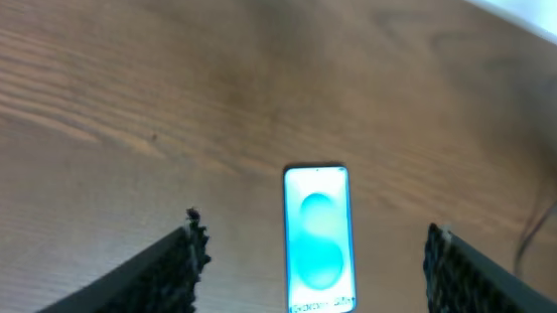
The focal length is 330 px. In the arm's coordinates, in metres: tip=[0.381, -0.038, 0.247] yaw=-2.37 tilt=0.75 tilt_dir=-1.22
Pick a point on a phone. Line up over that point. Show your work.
Phone: at (319, 258)
Going straight down, the gripper lands at: (223, 216)
Error right in the image ≈ 0.102 m
Error up in the image ≈ -0.043 m
Image right, in the arm's axes = (cos(yaw), sin(yaw)) = (cos(-2.37), sin(-2.37)) = (-0.717, -0.697)
Image up, in the arm's axes = (-sin(yaw), cos(yaw)) = (0.697, -0.717)
Move = error right × image right + error up × image up = 0.102 × (-0.717, -0.697) + (-0.043) × (0.697, -0.717) = (-0.103, -0.040) m
Target = tip + move = (0.381, -0.038) + (-0.103, -0.040) = (0.278, -0.078) m
Distance to move = √((-0.103)² + (-0.040)²) = 0.110 m
Lined up to begin with (within 0.02 m)? 0.110 ≥ 0.02, so no
